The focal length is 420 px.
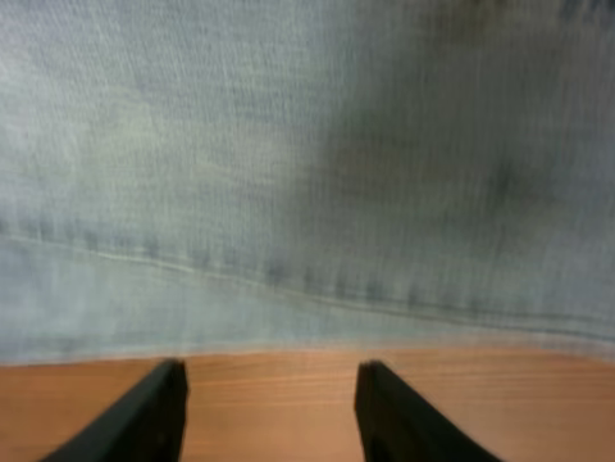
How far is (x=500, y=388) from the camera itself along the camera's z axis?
222 millimetres

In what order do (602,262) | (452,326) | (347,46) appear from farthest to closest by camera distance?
1. (452,326)
2. (602,262)
3. (347,46)

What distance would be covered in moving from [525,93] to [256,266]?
0.441 feet

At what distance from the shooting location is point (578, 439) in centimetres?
23.0

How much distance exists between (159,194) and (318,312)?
0.100 meters

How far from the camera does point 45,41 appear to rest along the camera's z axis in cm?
16.7

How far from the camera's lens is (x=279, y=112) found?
16.7 centimetres

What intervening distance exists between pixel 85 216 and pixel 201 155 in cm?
8.3

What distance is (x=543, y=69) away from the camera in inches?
5.68

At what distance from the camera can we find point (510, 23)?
0.139 meters

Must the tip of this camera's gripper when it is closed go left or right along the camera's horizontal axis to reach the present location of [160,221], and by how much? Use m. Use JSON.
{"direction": "left", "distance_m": 0.066}

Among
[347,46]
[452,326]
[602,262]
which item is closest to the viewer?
[347,46]

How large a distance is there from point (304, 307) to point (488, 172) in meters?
0.108

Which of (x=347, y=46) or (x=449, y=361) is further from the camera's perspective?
(x=449, y=361)

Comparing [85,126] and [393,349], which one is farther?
[393,349]

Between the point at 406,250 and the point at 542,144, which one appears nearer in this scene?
the point at 542,144

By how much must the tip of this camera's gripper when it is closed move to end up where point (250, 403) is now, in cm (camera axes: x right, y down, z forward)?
(-2.9, 7.9, 17.6)

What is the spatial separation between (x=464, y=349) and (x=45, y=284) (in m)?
0.248

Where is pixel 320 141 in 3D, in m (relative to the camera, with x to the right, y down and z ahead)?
(0.005, -0.036, 0.170)

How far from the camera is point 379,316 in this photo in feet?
0.692

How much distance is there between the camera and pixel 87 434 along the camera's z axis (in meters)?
0.058

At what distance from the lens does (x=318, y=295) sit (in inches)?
8.32

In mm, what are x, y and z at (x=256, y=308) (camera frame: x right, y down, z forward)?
(-28, 42, 225)

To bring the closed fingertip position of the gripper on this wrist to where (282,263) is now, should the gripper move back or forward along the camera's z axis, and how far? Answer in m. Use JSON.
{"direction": "forward", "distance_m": 0.111}

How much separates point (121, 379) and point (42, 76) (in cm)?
20.8

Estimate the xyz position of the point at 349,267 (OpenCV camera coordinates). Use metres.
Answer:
(0.019, 0.017, 0.199)

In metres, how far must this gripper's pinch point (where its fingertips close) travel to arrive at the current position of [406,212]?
0.107
